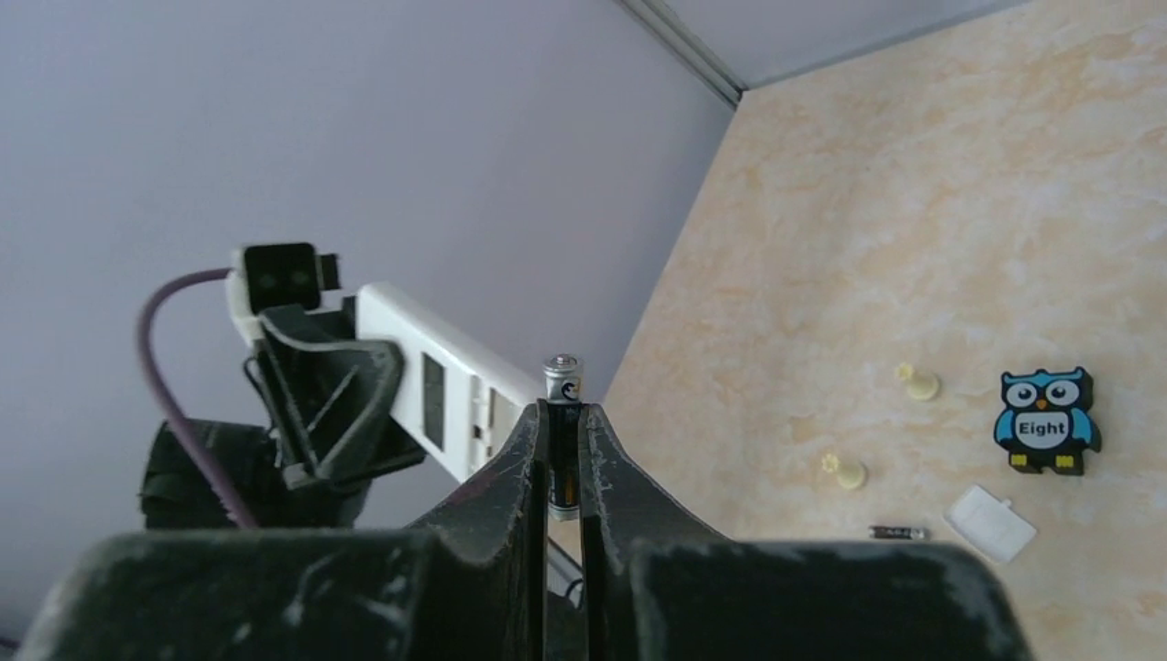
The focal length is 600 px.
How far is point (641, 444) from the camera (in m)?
0.729
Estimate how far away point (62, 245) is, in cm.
56.9
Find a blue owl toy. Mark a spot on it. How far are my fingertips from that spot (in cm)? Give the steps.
Where the fingertips would meet: at (567, 416), depth ≈ 14.9 cm
Blue owl toy: at (1047, 430), depth ≈ 38.7 cm
Ahead = object depth − fingertip depth = 38.7 − 14.9 = 23.8 cm
Right of the fingertips ≈ 30.9 cm
Down from the fingertips ≈ 4.3 cm
Total distance = √(ahead² + right² + down²) = √(23.8² + 30.9² + 4.3²) = 39.2 cm
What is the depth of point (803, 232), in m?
0.669
